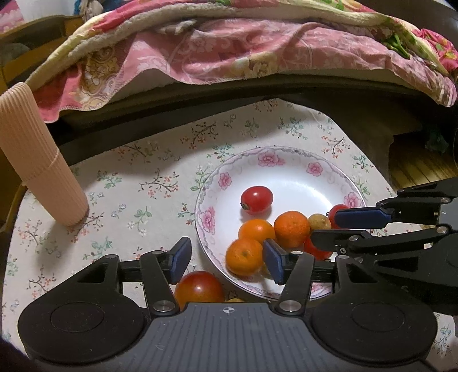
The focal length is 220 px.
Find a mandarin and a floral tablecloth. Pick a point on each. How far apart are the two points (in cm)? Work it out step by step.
Mandarin: at (245, 256), depth ≈ 16.4 cm
Floral tablecloth: at (137, 177), depth ≈ 28.5 cm
Gap in the image plane ≈ 15.8 cm
Depth gap = 28.5 - 16.4 = 12.1 cm
Total distance = √(gap in the image plane² + depth gap²) = √(15.8² + 12.1²) = 19.9 cm
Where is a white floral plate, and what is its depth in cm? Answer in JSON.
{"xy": [209, 215], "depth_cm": 21.9}
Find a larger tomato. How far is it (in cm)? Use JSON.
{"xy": [199, 288], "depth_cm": 15.9}
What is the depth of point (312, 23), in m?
0.293
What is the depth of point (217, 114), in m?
0.321
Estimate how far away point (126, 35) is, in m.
0.214
